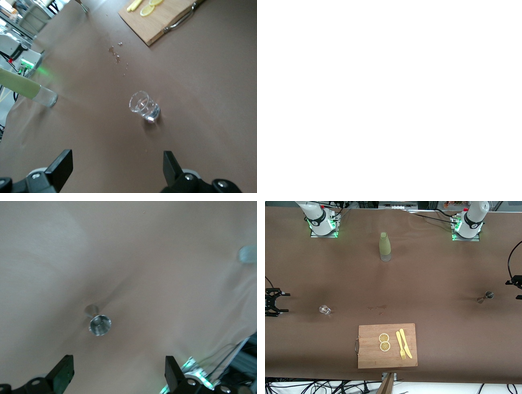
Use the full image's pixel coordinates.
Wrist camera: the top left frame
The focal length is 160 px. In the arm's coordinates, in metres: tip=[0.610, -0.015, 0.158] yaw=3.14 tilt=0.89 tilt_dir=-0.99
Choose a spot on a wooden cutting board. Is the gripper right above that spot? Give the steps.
Wooden cutting board: pixel (169, 16)
Spot straight below the gripper: (175, 172)
Error right in the image ≈ 0.067 m (measured in the arm's xy plane; from this camera angle, the point appears left of the landing spot)
Error up in the image ≈ 0.418 m
Image right, in the arm's axes = (cos(yaw), sin(yaw)) = (cos(3.14), sin(3.14)) = (-1.000, 0.002)
Image up, in the arm's axes = (-sin(yaw), cos(yaw)) = (-0.002, -1.000)
Move = error right × image right + error up × image up = 0.067 × (-1.000, 0.002) + 0.418 × (-0.002, -1.000) = (-0.068, -0.418) m
New position = tip + move = (0.610, -0.015) + (-0.068, -0.418) = (0.542, -0.433) m
Distance to move = √((-0.068)² + (-0.418)²) = 0.423 m
Lined up (within 0.02 m)? 0.423 ≥ 0.02, so no
